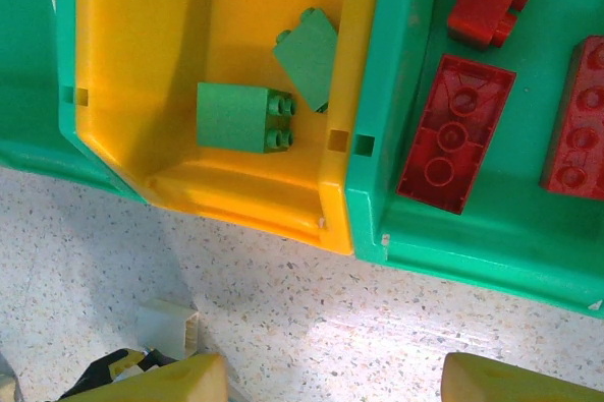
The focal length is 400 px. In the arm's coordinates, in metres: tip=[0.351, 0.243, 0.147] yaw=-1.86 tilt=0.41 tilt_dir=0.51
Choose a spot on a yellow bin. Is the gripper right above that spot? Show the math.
Yellow bin: pixel (336, 110)
Spot straight below the gripper: (395, 264)
Gap right in the picture ≈ -0.014 m
Gap up in the picture ≈ 0.066 m
Picture right, in the arm's axes = (cos(yaw), sin(yaw)) = (cos(-1.86), sin(-1.86)) = (-0.285, -0.958)
Picture up, in the arm's axes = (-sin(yaw), cos(yaw)) = (0.958, -0.285)
Move = gap right · picture right + gap up · picture up = -0.014 · (-0.285, -0.958) + 0.066 · (0.958, -0.285) = (0.067, -0.005) m
Target = tip + move = (0.351, 0.243) + (0.067, -0.005) = (0.418, 0.238) m
Length of the move = √(0.067² + (-0.005)²) = 0.067 m
Lined up (within 0.02 m)? 0.067 ≥ 0.02, so no
